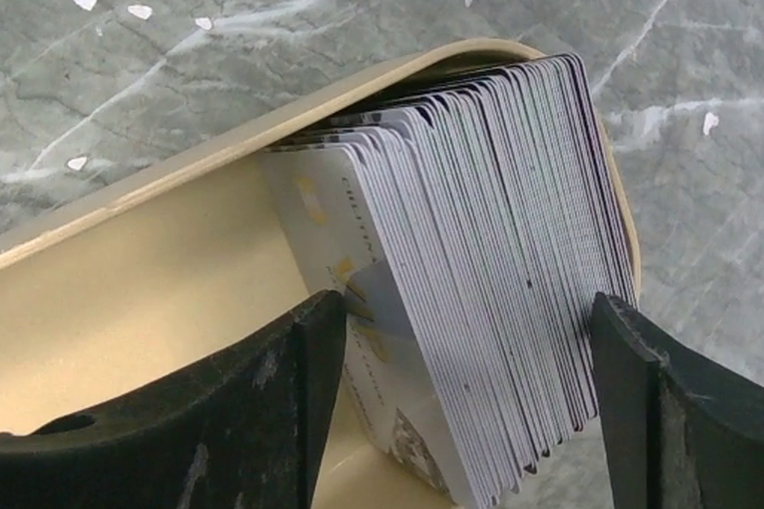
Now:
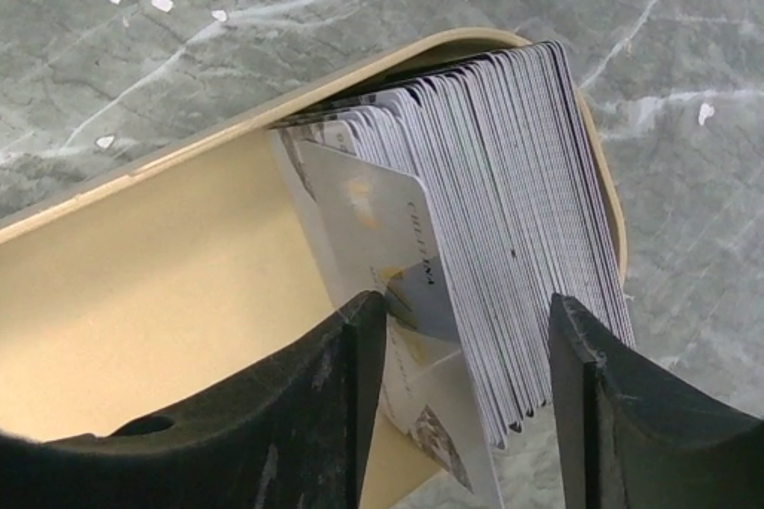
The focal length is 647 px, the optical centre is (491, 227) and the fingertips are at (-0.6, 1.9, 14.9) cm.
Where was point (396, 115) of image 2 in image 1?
[405, 137]
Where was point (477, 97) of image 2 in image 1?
[492, 116]
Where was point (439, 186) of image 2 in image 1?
[452, 216]
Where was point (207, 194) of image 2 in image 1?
[192, 219]
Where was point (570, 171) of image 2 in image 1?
[588, 192]
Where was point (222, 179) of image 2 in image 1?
[208, 203]
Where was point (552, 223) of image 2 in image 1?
[570, 252]
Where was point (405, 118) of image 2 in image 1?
[415, 140]
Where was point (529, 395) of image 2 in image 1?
[547, 438]
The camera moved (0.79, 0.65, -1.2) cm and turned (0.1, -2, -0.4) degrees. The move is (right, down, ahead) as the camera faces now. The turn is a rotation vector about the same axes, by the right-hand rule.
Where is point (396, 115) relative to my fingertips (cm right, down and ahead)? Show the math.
Match in image 1: (405, 137)
Lens distortion: small
With the camera's turn undone = (405, 137) rotated by (-0.1, 2, 0.4) degrees = (429, 138)
Disparity in x = 429 - 396 = 33 px
Pixels from centre = 429 - 491 = -62 px
Depth = (focal length * move right - pixels from centre * move ahead) / disparity = (647 * 0.79 - (-62) * (-1.2)) / 33 = (511.13 - 74.4) / 33 = 436.73 / 33 = 13.2 cm
Right of the camera = (x - centre x) * depth / focal length = (396 - 491) * 13.2 / 647 = -1.9 cm
Down from the camera = (y - centre y) * depth / focal length = (115 - 227) * 13.2 / 647 = -2.3 cm
Offset = (right, down, depth) - fingertips = (-1.9, -2.3, 13.2) - (-0.6, 1.9, 14.9) = (-1.3, -4.2, -1.7) cm
Is that point where the fingertips would close? no
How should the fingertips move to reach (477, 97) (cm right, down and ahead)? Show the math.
Match in image 1: (492, 116)
Lens distortion: small
With the camera's turn undone = (492, 116) rotated by (-0.1, 2, 0.4) degrees = (515, 117)
Disparity in x = 515 - 477 = 38 px
Pixels from centre = 515 - 491 = 24 px
Depth = (focal length * move right - pixels from centre * move ahead) / disparity = (647 * 0.79 - 24 * (-1.2)) / 38 = (511.13 - (-28.8)) / 38 = 539.93 / 38 = 14.2 cm
Right of the camera = (x - centre x) * depth / focal length = (477 - 491) * 14.2 / 647 = -0.3 cm
Down from the camera = (y - centre y) * depth / focal length = (97 - 227) * 14.2 / 647 = -2.9 cm
Offset = (right, down, depth) - fingertips = (-0.3, -2.9, 14.2) - (-0.6, 1.9, 14.9) = (0.3, -4.8, -0.7) cm
Is that point where the fingertips would close? no
